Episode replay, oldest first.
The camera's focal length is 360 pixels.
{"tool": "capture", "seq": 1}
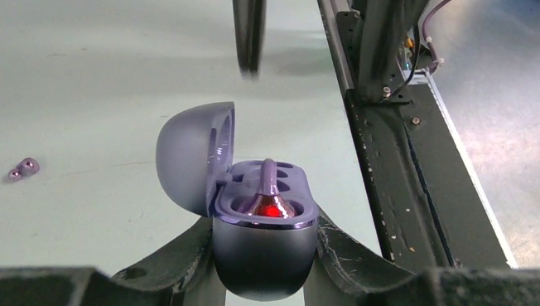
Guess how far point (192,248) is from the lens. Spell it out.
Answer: Nine centimetres
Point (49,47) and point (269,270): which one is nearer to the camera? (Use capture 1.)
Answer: Point (269,270)
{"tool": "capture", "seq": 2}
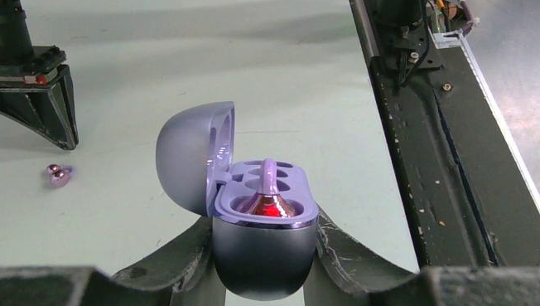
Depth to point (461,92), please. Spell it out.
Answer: Forty-two centimetres
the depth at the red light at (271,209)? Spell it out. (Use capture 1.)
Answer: Nine centimetres
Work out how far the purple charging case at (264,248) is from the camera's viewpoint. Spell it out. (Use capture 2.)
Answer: Eight centimetres
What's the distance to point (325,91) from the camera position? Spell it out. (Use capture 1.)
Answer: Forty-nine centimetres
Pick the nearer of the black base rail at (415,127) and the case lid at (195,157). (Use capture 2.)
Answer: The case lid
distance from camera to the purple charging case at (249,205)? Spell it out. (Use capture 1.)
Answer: Nine centimetres
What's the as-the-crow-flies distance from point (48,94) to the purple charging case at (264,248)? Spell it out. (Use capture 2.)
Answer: Thirty-five centimetres
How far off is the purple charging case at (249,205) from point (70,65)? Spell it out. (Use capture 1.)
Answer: Forty-nine centimetres
